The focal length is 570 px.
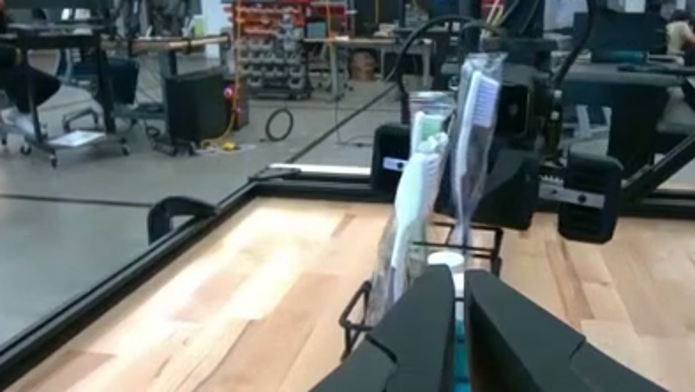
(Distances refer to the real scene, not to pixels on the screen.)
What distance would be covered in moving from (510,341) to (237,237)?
0.641 m

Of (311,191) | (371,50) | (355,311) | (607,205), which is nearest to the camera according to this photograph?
(607,205)

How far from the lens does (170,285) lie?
58.8 cm

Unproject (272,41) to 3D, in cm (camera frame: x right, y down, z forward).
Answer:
(-58.8, -123.7, 464.5)

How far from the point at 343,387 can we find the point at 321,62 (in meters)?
4.769

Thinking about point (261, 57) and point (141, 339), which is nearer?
point (141, 339)

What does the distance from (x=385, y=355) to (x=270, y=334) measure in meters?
0.447

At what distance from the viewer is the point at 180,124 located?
154.84 inches

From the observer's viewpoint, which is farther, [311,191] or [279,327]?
[311,191]

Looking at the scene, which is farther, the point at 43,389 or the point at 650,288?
the point at 650,288

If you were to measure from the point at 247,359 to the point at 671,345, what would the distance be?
0.358 m

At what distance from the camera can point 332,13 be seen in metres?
4.575

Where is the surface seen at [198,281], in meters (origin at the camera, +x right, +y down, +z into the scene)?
(-0.149, 0.086, 0.595)

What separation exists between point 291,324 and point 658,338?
12.76 inches

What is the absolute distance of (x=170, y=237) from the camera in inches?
26.12

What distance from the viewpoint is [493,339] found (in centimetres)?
8.1

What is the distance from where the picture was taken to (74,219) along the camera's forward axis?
2959 mm

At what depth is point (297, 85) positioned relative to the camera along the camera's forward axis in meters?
4.718

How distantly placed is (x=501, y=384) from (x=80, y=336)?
0.500m

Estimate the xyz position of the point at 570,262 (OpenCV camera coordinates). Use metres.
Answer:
(0.249, 0.074, 0.616)

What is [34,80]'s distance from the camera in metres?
3.826

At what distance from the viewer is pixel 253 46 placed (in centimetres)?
467.3

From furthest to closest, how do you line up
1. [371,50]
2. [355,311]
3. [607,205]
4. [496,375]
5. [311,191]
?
1. [371,50]
2. [311,191]
3. [355,311]
4. [607,205]
5. [496,375]
